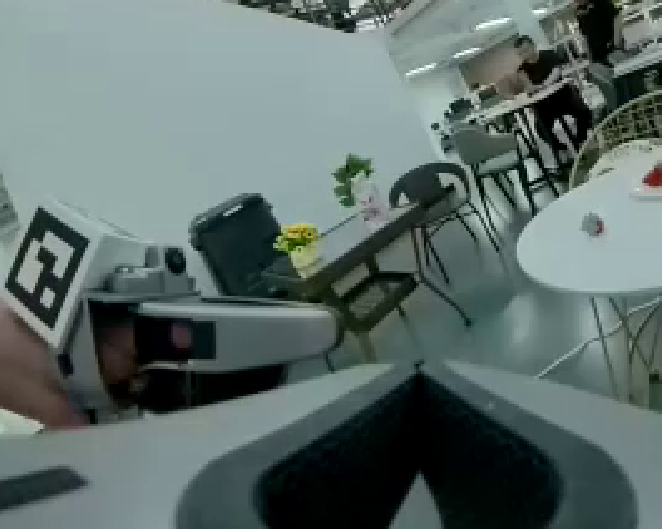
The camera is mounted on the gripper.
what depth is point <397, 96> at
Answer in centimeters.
roughly 408.0 cm
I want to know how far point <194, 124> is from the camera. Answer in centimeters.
roughly 301.1 cm
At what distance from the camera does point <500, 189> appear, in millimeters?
roughly 2877 mm
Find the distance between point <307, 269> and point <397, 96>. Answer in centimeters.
roughly 330.3 cm
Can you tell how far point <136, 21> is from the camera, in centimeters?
roughly 282.5 cm
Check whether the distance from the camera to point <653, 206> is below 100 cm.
yep
